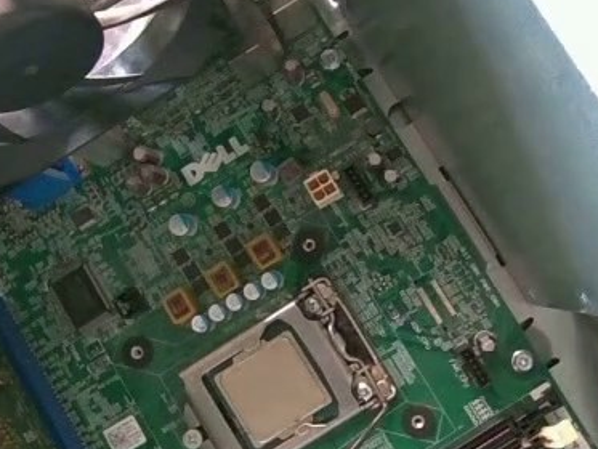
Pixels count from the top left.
The camera is separated from the point at column 281, row 212 by 240 mm.
In this image, the depth of the point at column 149, row 180 is roughly 239 mm.
Seen from the camera, the point at column 133, row 299 lies at a depth of 240 mm.
The estimated depth of the point at column 87, row 345 from the camera is 245 mm.
The estimated depth of the point at column 23, row 360 from the camera is 240 mm.
